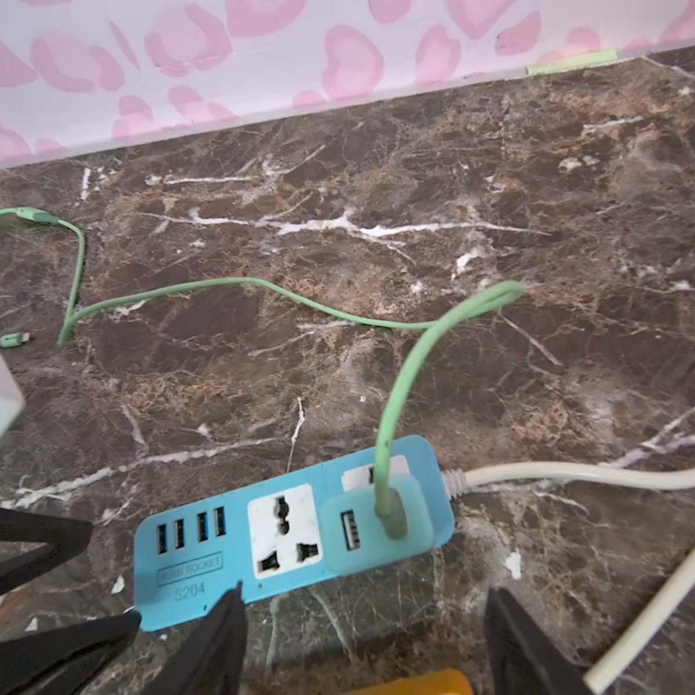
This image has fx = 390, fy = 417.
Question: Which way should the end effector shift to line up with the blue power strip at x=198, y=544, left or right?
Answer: The answer is left.

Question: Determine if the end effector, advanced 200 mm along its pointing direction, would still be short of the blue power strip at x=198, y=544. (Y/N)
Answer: N

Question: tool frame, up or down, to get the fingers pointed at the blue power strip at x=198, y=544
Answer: Shift down.

